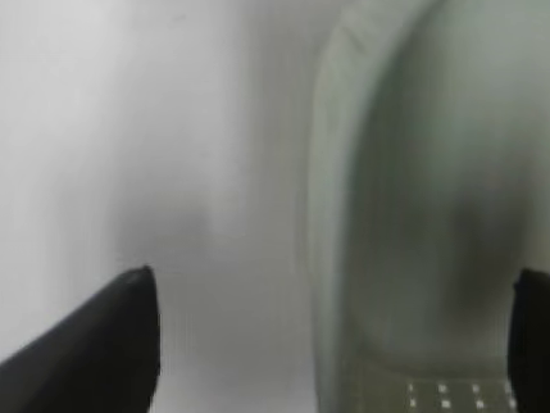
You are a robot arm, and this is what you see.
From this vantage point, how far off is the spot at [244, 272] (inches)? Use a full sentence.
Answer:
The distance from the camera to the spot at [244, 272] is 7.5 inches.
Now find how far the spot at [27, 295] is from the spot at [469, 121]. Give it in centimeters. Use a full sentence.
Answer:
The 3D distance between the spot at [469, 121] and the spot at [27, 295] comes to 13.4 centimeters.
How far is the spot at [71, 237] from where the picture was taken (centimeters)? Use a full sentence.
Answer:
The camera is separated from the spot at [71, 237] by 18.1 centimeters.
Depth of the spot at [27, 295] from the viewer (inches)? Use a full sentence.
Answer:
The range from the camera to the spot at [27, 295] is 7.4 inches.
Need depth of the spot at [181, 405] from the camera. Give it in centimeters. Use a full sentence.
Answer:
In this image, the depth of the spot at [181, 405] is roughly 20.7 centimeters.
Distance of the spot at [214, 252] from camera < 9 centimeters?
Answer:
nope
